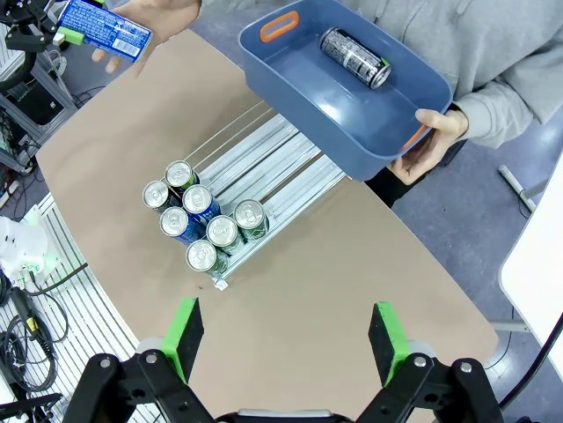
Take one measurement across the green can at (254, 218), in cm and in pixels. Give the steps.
True size ≈ 4.7 cm
Edges: (239, 226), (265, 213)
Size in the image = √((265 − 239)² + (226 − 213)²) = 29 px
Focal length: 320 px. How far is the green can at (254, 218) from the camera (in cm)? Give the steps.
Depth = focal length × true size ÷ size in the image = 320 × 4.7 ÷ 29 = 51.9 cm
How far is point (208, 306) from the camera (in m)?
0.619
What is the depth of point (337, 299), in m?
0.620
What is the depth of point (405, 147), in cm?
37.1
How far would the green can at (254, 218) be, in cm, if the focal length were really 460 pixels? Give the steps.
Depth = focal length × true size ÷ size in the image = 460 × 4.7 ÷ 29 = 74.6 cm
